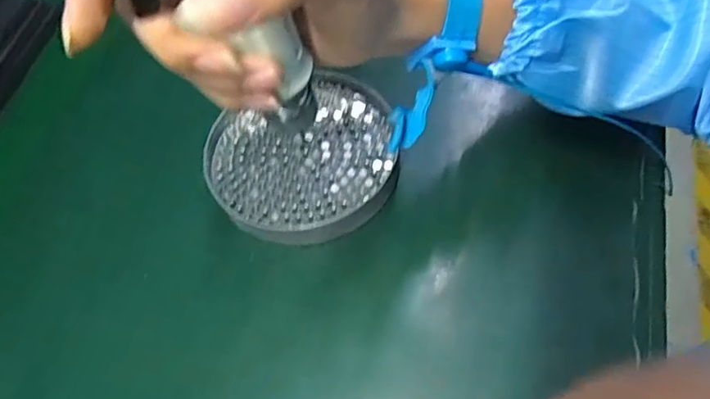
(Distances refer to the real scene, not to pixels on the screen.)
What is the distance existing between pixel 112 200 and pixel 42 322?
82mm

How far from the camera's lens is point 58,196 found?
16.21 inches

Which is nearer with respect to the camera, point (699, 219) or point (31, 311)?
point (31, 311)

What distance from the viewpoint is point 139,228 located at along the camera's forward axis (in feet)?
1.37

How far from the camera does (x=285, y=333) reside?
0.39 m

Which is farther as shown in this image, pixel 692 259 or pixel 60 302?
pixel 692 259

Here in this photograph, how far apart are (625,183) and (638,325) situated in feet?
0.30

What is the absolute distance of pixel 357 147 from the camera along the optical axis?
1.205ft

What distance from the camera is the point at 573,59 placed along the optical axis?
301mm

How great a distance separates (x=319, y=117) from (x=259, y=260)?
0.10m

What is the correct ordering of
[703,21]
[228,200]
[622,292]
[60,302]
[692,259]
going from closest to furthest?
1. [703,21]
2. [622,292]
3. [228,200]
4. [60,302]
5. [692,259]

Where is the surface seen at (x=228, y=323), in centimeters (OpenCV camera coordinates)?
(-7.9, 7.8, 40.5)

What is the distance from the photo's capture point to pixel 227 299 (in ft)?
1.34

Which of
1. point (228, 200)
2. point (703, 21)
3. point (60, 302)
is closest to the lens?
point (703, 21)

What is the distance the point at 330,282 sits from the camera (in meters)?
0.39

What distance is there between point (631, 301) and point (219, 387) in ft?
0.82

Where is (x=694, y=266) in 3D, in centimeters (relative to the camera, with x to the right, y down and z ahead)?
(63.3, 12.6, 106.4)

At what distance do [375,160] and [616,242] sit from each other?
150mm

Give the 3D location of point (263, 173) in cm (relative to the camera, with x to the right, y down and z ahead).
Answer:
(-5.2, -1.6, 36.6)

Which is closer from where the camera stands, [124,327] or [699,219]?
[124,327]

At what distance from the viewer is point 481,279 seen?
0.36 metres

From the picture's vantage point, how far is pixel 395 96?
0.37 meters
